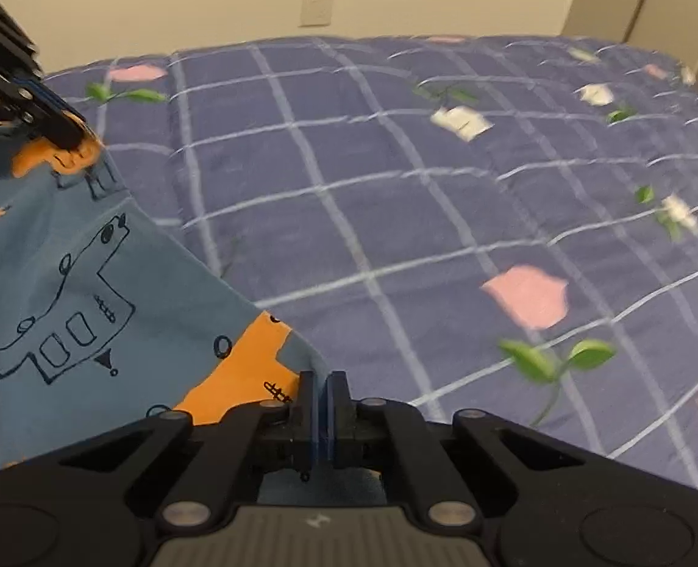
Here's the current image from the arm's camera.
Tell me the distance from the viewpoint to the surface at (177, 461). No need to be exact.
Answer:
About 0.07 meters from the camera.
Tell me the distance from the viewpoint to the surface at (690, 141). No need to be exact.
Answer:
About 0.46 meters from the camera.
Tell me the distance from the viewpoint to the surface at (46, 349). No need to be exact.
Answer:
About 0.15 meters from the camera.
